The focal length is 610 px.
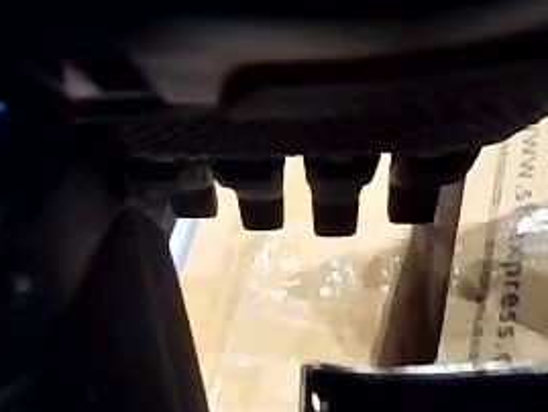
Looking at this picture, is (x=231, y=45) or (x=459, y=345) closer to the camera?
(x=231, y=45)

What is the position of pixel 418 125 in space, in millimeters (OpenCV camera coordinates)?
(16, -8, 69)

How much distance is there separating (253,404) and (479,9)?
175 millimetres

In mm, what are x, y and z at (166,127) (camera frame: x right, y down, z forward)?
(-11, -8, 65)

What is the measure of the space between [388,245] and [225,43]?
172 mm

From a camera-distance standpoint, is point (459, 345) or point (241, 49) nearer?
point (241, 49)

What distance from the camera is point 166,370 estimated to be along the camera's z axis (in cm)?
6.3

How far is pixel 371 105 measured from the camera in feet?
0.208

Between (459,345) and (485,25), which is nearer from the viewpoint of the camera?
(485,25)

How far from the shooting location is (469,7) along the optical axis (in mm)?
53

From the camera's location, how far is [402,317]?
0.196 metres

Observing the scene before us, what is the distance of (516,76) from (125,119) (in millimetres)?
37

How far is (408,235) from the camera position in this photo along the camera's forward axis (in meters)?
0.215

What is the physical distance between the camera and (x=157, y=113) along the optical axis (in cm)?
6.2

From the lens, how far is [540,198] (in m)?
0.197

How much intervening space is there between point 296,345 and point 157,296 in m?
0.158

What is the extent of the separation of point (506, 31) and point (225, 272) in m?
0.227

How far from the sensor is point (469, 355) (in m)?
0.172

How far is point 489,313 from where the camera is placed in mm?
179

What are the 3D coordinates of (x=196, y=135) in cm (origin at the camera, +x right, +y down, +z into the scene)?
(-0.8, -0.7, 6.7)
